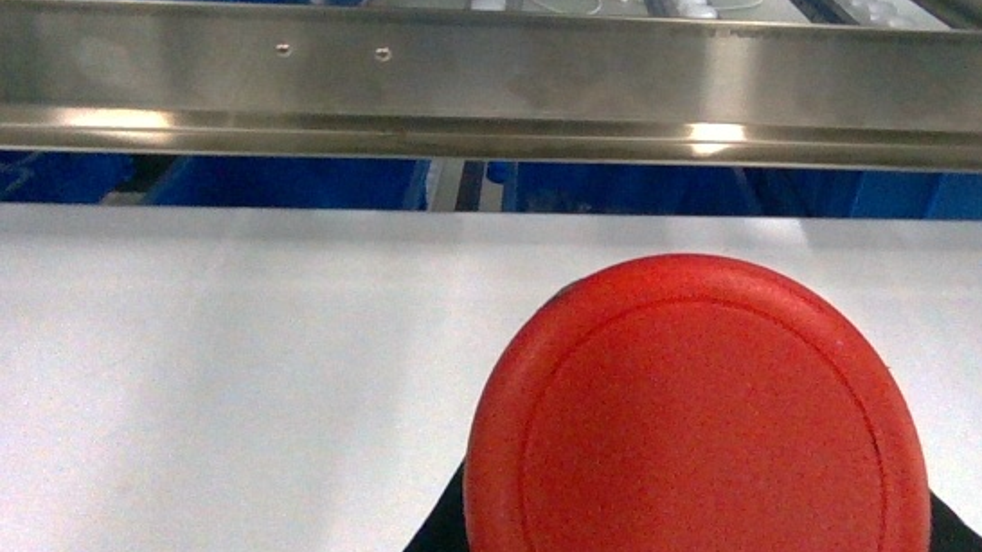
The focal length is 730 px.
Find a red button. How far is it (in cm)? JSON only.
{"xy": [696, 448], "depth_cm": 6.5}
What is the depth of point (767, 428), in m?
0.062
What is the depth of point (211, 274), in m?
0.490
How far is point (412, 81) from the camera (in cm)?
43.4
